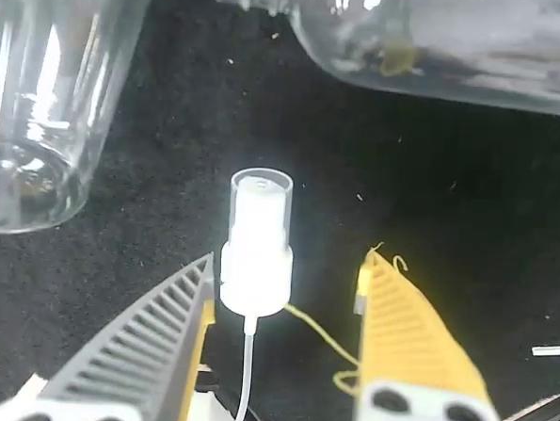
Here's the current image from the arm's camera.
I want to know how far the surface at <439, 233> is from the camera. Around 14.8 centimetres
Which is nearer to the camera, would you say: the surface at <559, 122> or the surface at <543, 414>? The surface at <559, 122>
Between the surface at <117, 223> and the surface at <230, 355>, which is at greater depth? The surface at <230, 355>
Next: the surface at <305, 373> or the surface at <147, 130>, which is closer to the camera? The surface at <147, 130>
